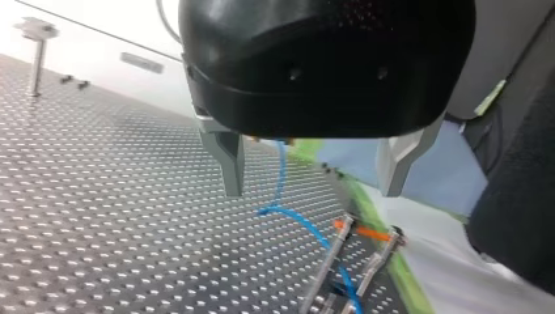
* **farther from camera (pixel (211,259) vs pixel (478,20)):** pixel (478,20)
* **farther from camera (pixel (365,220) vs pixel (18,177)):** pixel (365,220)
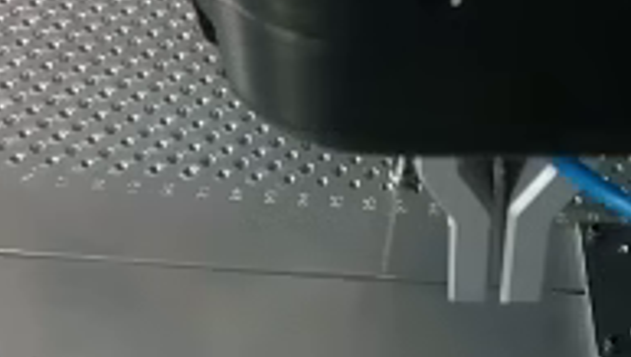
* **farther from camera (pixel (629,302) vs pixel (21,8)):** pixel (21,8)
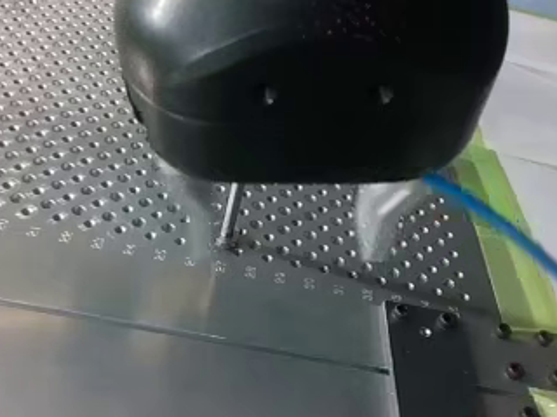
* **farther from camera (pixel (204,330) vs pixel (347,218)):** pixel (347,218)
